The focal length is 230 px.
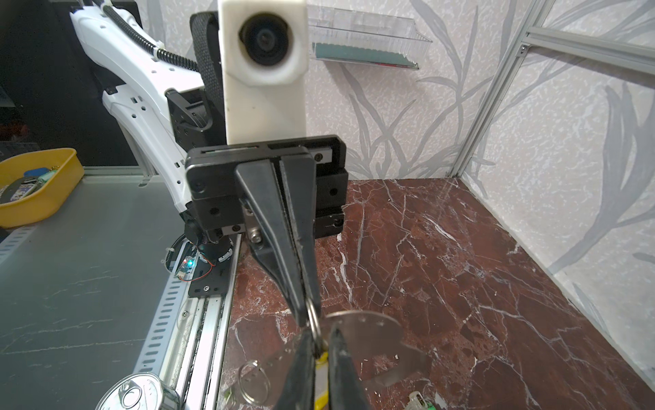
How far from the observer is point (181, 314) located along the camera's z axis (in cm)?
42.1

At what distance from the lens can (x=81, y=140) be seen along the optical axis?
0.664 meters

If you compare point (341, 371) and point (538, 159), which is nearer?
point (341, 371)

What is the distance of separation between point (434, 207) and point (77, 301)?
84.6 centimetres

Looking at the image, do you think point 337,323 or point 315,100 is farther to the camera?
point 315,100

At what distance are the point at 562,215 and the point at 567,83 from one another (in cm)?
28.1

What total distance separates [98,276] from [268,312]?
35.1 centimetres

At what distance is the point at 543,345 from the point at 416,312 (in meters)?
0.231

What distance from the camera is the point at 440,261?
0.544m

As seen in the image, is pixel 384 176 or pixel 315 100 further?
pixel 384 176

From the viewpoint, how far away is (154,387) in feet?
0.966

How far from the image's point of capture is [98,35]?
271 mm

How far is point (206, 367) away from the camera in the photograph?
36.7 centimetres

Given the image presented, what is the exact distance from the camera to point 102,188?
25.32 inches

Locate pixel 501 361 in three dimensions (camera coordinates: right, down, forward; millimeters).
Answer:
(318, 252, 401)

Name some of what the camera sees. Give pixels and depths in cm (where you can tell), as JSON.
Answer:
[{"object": "green-tagged key", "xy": [420, 400]}, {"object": "keyring", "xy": [368, 328]}, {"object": "yellow-tagged key", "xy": [321, 362], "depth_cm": 8.2}]

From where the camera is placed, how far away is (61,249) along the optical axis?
49.8 centimetres

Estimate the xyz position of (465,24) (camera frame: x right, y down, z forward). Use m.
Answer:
(0.367, -0.427, 0.578)
